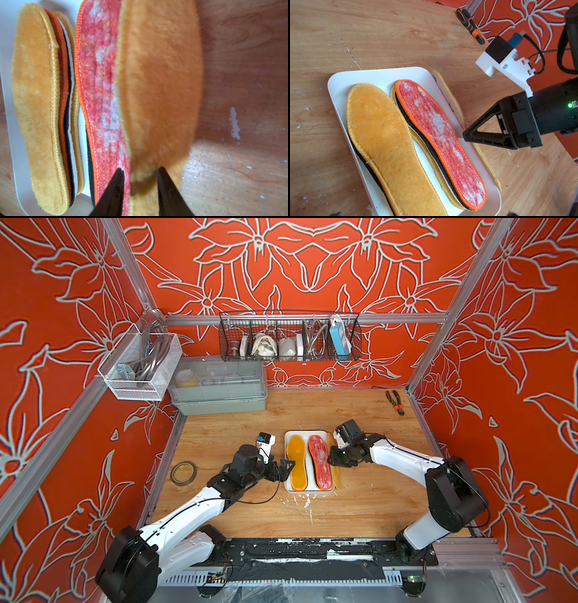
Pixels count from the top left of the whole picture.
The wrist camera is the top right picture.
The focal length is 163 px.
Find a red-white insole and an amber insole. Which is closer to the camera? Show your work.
Red-white insole: pixel (442, 144), depth: about 27.0 cm
Amber insole: pixel (392, 151), depth: about 21.4 cm
Depths: 21.4 < 27.0
Closer: amber insole
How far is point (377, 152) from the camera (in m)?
0.202
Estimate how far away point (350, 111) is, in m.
0.216
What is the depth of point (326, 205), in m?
0.187
